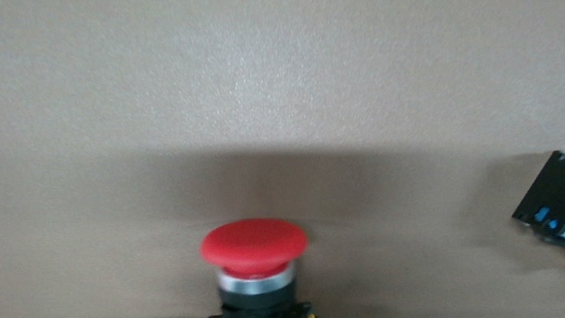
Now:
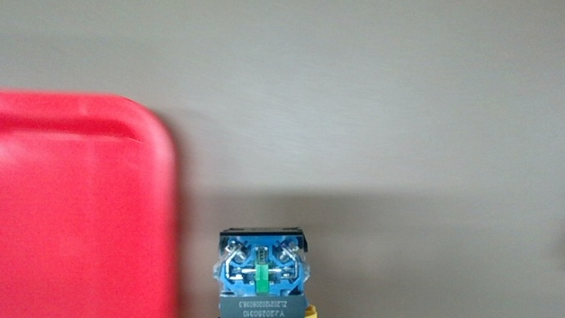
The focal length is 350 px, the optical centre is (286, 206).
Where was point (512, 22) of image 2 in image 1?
out of view
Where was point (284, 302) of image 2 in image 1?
moved
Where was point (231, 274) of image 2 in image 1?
moved
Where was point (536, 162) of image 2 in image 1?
[419, 73]
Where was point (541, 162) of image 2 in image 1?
[426, 72]
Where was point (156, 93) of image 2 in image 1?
out of view
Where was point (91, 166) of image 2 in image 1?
out of view
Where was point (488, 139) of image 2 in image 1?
[337, 33]
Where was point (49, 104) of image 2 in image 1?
out of view
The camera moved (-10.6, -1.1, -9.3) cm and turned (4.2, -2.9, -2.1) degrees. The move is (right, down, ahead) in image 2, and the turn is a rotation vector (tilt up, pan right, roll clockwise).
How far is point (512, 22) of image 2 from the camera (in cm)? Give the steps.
Match in image 1: out of view, so can't triangulate
Depth by eye ≈ 22.1 cm
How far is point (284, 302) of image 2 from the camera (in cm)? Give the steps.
Match in image 1: it moved, so can't triangulate
Depth by eye ≈ 12.9 cm
